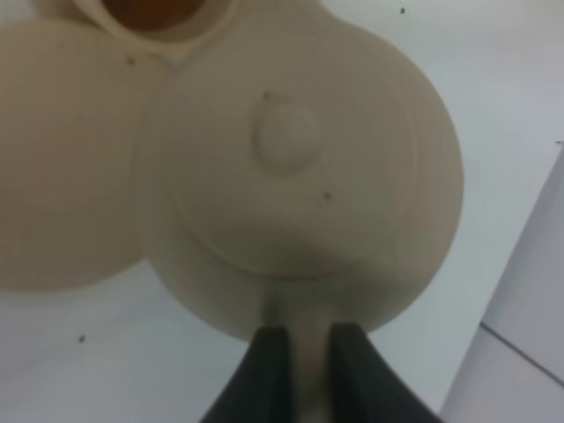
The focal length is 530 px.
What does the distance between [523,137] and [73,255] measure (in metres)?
0.306

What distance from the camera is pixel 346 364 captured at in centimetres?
9.6

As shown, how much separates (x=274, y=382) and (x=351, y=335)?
0.023m

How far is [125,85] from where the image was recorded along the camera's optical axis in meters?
0.202

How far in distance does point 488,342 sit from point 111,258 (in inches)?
14.12

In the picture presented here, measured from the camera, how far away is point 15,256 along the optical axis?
8.20 inches

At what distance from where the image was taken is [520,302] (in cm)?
44.8

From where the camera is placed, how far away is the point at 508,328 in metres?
0.455

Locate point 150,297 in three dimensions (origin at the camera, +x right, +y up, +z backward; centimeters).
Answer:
(-6.4, -4.1, -26.1)

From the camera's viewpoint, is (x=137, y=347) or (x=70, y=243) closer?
(x=70, y=243)

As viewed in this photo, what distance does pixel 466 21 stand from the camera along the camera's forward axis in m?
0.294

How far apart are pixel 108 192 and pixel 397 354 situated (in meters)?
0.277

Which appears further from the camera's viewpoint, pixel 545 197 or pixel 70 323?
pixel 545 197

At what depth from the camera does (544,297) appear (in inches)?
17.09

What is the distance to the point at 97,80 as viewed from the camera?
0.642 feet

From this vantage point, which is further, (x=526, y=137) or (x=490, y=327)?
(x=490, y=327)

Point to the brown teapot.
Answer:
(300, 167)

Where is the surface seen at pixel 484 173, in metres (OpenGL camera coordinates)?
(0.140, 0.028, -0.366)
